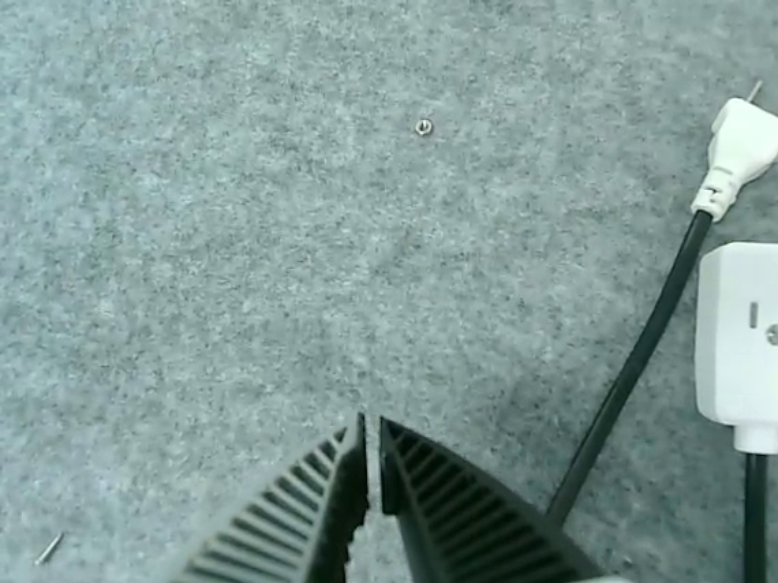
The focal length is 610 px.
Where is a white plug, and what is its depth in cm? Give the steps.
Pixel: (766, 294)
Opposite edges: (758, 452), (769, 245)
Size in pixels = sqrt((769 - 758)**2 + (452 - 245)**2) = 207 px
Real size ~ 5.5 cm
Depth = focal length * real size / size in pixels = 610 * 5.5 / 207 = 16.2 cm
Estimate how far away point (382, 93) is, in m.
0.211
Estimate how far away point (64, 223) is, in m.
0.205
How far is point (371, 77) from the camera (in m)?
0.213
